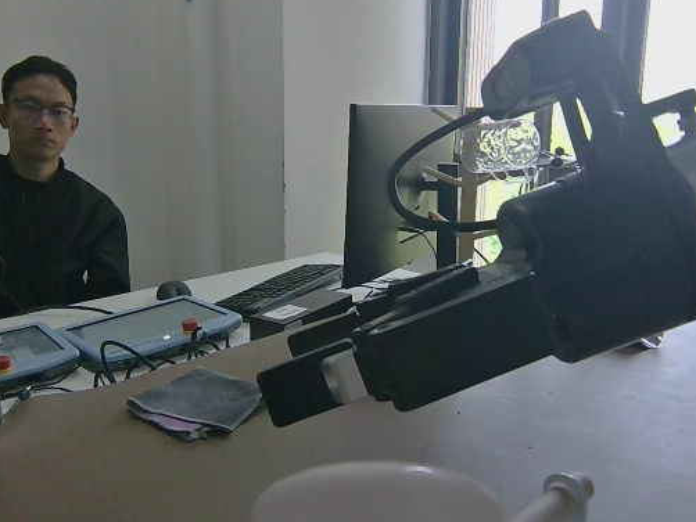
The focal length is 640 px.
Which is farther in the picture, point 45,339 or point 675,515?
point 45,339

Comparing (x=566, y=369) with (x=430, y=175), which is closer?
(x=566, y=369)

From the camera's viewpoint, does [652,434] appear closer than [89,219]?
Yes

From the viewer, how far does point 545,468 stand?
0.616 meters

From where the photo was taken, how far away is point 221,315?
1297mm

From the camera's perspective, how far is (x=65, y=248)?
1.646 meters

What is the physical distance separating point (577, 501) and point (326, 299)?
1017mm

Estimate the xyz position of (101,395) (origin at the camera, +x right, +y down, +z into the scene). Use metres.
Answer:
(-0.293, 0.160, 0.763)

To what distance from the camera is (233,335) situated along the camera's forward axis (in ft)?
4.108

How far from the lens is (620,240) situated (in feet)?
0.849

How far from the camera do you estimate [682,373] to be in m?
0.838

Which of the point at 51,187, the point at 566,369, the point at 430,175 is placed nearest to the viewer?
the point at 566,369

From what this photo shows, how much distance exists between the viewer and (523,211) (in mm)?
267

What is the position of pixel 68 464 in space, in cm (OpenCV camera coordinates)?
(-26.8, 19.5, 61.3)

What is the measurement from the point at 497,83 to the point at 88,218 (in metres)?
1.602

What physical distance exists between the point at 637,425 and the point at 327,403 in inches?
20.95

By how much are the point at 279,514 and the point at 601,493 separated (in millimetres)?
547

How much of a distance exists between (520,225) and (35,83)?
5.298ft

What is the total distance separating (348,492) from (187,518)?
48.0cm

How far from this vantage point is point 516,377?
2.696 feet

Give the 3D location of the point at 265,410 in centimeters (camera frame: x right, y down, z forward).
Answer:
(-9.3, 16.9, 72.9)

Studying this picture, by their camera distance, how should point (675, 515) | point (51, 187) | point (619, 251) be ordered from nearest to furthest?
point (619, 251), point (675, 515), point (51, 187)

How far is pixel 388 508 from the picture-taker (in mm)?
107
